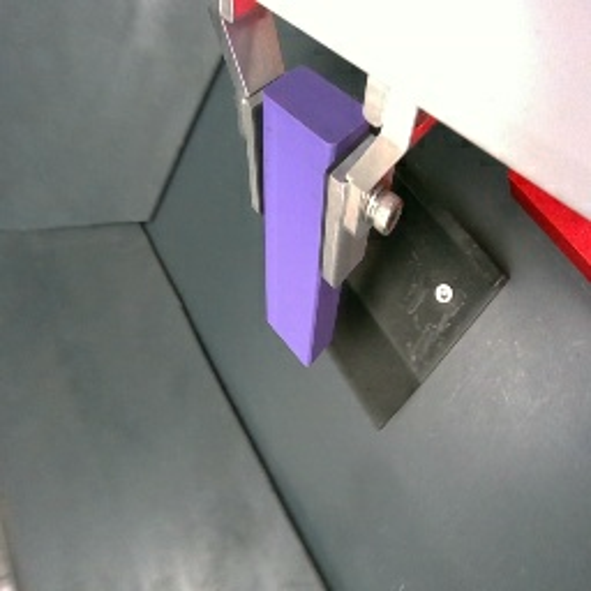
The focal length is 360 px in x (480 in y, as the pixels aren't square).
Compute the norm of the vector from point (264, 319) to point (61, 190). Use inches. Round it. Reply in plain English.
As the crow flies, point (264, 319) to point (61, 190) is 11 in.
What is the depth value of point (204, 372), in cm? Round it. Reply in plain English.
The distance between the lens and point (204, 372) is 36 cm.
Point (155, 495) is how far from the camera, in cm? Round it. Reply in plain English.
In camera coordinates, point (155, 495) has a depth of 32 cm.
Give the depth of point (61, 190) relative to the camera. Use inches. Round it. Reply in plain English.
In camera coordinates, point (61, 190) has a depth of 16 in.
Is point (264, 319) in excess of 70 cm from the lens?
no
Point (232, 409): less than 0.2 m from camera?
no
